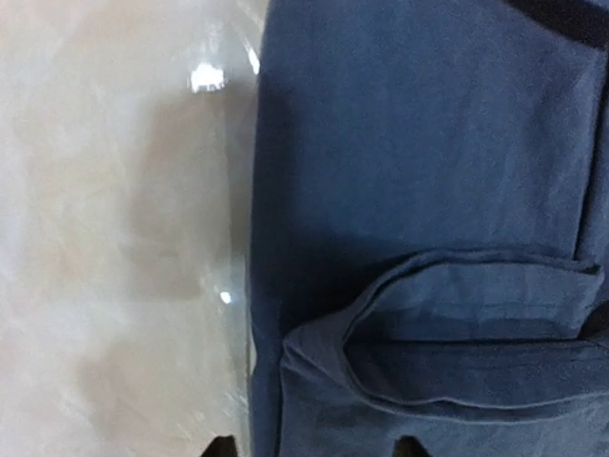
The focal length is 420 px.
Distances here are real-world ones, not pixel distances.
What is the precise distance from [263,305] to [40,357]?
0.268 feet

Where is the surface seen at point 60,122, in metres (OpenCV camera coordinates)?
(-0.071, -0.031, 0.107)

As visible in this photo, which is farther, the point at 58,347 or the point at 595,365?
the point at 595,365

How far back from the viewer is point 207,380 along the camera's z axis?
0.137m

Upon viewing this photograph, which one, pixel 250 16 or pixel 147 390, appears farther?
pixel 147 390

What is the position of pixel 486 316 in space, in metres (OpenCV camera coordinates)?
(0.066, 0.032, 0.142)

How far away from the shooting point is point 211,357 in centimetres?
13.5

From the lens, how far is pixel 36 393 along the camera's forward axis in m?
0.125

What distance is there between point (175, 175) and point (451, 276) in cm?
9.3

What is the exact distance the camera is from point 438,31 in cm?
11.8

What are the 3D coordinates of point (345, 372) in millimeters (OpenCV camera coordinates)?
(12, 42, 117)

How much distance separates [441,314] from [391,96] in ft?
0.243

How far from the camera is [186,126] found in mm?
116

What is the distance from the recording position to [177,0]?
0.106m

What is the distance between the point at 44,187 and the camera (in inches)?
4.36

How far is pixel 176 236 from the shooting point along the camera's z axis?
0.404 ft

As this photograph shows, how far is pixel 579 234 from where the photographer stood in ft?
0.476

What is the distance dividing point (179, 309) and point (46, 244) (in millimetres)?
47

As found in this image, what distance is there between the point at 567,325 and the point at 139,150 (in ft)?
0.567

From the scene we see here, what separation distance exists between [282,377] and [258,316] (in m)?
0.022

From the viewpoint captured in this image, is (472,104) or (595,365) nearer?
(472,104)
